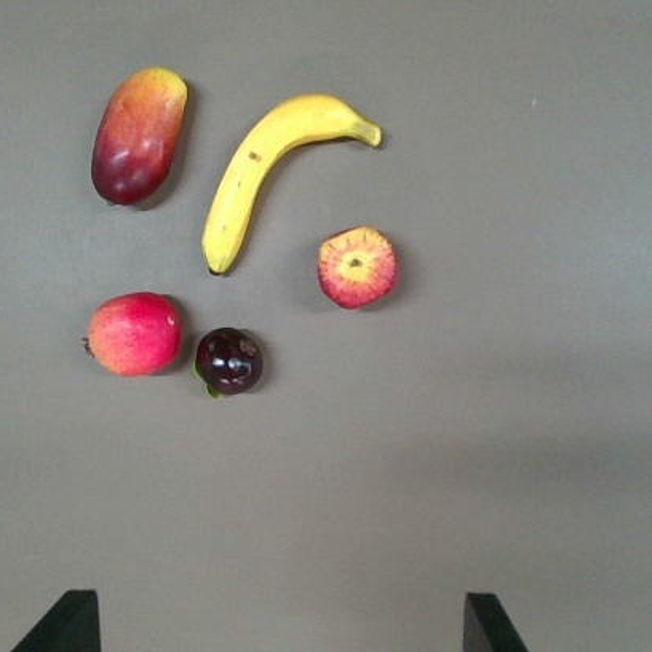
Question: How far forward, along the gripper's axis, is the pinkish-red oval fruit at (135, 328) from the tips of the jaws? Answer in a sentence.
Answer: The forward offset of the pinkish-red oval fruit at (135, 328) from the gripper's fingertips along the gripper's axis is 36.6 centimeters.

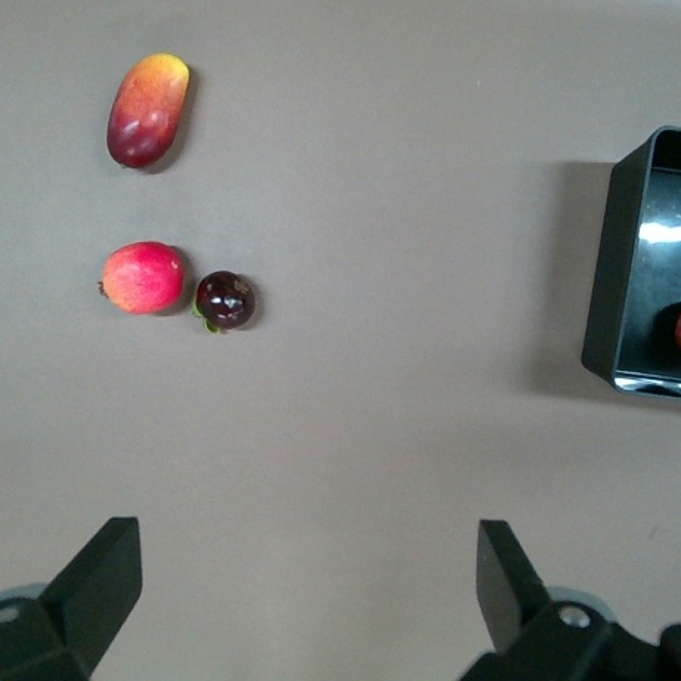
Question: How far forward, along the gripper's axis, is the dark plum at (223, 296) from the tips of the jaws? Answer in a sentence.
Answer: The forward offset of the dark plum at (223, 296) from the gripper's fingertips along the gripper's axis is 42.0 centimeters.

